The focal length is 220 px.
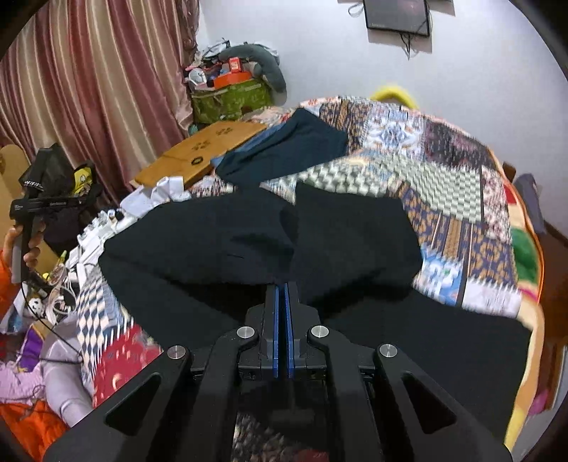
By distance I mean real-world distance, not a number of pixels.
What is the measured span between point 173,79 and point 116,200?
111.5 centimetres

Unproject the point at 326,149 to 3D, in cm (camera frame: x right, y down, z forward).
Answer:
(12.6, -22.5, 53.3)

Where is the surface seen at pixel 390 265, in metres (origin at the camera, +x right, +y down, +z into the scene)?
(0.122, 0.032, 0.214)

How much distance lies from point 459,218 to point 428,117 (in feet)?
1.569

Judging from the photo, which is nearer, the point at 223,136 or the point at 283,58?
the point at 223,136

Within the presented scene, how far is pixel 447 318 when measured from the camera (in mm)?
179

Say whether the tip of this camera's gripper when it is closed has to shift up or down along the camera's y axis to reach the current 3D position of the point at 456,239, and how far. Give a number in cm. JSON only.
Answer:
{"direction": "up", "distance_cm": 3.0}

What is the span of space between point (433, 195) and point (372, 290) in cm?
31.4

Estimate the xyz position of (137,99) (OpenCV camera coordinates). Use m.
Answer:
(-1.058, -1.026, 1.163)

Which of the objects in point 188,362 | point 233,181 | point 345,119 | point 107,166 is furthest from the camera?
point 107,166

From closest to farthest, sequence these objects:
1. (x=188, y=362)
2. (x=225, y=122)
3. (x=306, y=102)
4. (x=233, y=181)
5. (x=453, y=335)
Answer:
(x=188, y=362), (x=453, y=335), (x=233, y=181), (x=306, y=102), (x=225, y=122)

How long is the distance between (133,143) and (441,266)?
1.822 metres

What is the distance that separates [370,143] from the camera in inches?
22.65

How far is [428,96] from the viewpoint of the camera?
92.2cm

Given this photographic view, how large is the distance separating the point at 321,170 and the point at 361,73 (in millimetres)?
1290

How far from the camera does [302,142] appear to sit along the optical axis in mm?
542

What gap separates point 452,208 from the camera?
33.6 cm

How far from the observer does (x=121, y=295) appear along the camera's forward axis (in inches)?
6.99

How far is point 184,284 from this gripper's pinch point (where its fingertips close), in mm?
102

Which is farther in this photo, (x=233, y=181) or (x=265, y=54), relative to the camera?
(x=265, y=54)

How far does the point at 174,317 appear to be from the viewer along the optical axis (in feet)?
0.523

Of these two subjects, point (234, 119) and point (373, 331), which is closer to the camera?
point (373, 331)

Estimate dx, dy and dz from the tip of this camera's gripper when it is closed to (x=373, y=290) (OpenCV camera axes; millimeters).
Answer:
(101, 22, 85)

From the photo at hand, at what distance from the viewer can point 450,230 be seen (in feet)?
0.984

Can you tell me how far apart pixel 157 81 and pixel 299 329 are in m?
1.960

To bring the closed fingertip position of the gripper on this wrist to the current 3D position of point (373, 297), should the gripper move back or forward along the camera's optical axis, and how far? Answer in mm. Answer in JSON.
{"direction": "forward", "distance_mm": 82}

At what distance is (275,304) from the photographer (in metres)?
0.098
